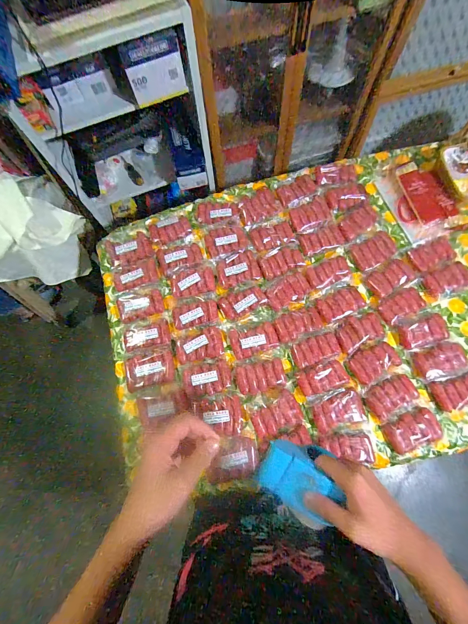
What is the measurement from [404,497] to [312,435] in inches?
36.00

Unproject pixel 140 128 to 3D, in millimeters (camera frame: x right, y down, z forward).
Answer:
(-340, -668, 1023)

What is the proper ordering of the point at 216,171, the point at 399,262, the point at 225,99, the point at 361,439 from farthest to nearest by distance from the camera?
the point at 216,171 > the point at 225,99 > the point at 399,262 > the point at 361,439

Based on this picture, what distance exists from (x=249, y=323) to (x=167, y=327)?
23.6 cm

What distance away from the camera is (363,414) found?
2.397 ft

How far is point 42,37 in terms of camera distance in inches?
24.35

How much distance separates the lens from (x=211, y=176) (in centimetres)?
110.8

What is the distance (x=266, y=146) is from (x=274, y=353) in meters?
0.824

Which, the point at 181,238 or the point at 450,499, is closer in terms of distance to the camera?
the point at 181,238

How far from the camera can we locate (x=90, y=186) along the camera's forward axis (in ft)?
3.383

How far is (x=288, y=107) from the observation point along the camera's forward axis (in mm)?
970

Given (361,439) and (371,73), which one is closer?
(361,439)

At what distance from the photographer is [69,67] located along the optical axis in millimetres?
723

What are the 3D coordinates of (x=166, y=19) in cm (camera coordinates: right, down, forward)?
(-15.7, -68.2, 65.3)

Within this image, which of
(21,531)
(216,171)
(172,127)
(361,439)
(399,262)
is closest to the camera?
(361,439)

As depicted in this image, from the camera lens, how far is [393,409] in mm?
712

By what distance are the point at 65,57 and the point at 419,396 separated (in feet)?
3.935

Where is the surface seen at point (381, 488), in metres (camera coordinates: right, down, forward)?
(0.195, 0.233, 0.371)

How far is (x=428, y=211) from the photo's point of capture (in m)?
0.866

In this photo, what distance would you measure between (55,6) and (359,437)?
120.2cm

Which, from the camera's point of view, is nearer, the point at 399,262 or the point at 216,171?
the point at 399,262

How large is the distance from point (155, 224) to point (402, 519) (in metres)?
0.899

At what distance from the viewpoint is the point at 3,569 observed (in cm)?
122.1
